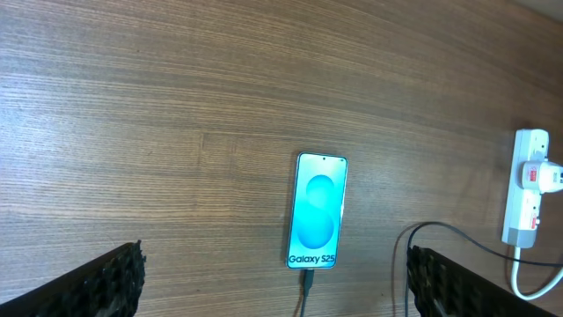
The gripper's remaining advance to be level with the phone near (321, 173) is 9.8 inches.
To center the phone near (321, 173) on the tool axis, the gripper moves 2.0 inches to the right and 4.1 inches down.
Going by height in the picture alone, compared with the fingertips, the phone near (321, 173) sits higher.
